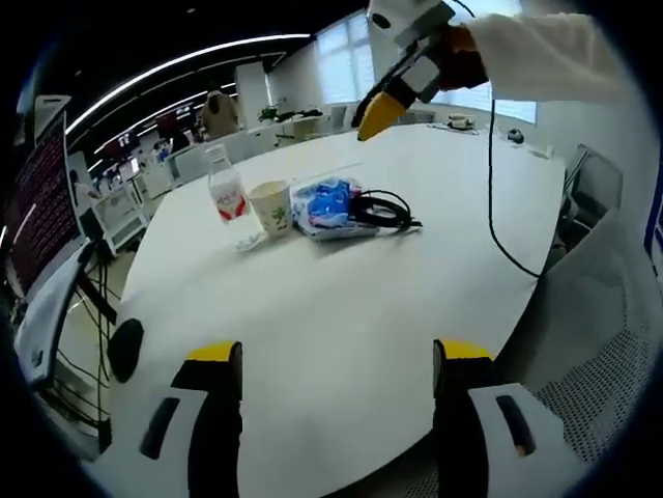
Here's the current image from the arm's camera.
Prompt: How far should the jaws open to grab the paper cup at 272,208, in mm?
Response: Looks like 54 mm.

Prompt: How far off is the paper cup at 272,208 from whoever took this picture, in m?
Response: Roughly 0.329 m from the viewpoint.

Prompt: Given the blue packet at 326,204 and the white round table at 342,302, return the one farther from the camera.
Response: The blue packet sits farther back.

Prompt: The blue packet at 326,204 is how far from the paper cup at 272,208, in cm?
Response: It's about 10.2 cm.

